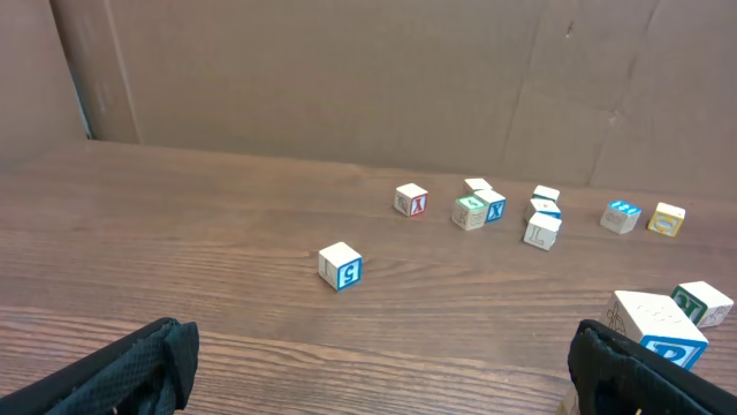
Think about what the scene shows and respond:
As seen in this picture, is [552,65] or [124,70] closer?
[552,65]

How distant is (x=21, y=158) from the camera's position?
582 mm

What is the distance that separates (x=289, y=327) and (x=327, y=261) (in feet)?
0.227

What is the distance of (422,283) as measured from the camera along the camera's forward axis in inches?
14.79

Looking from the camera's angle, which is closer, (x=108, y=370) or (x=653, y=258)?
(x=108, y=370)

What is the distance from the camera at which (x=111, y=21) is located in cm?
60.0

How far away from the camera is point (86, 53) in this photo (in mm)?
631

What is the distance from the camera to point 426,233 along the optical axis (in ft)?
1.498

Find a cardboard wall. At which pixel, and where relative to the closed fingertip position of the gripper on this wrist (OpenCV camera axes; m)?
(369,80), offset (-0.001, -0.231, 0.481)

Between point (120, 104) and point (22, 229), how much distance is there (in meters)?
0.337

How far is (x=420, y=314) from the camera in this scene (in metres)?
0.337

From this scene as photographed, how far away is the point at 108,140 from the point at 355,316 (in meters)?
0.650

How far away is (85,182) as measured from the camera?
51.6cm

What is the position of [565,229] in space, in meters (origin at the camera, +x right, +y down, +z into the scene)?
(0.253, 0.028, 0.482)

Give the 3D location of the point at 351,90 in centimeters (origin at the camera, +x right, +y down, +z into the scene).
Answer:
(-2.9, -18.5, 58.7)

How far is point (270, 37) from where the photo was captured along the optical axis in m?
0.568

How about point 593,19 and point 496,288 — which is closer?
point 496,288

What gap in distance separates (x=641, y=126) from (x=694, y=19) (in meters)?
0.145
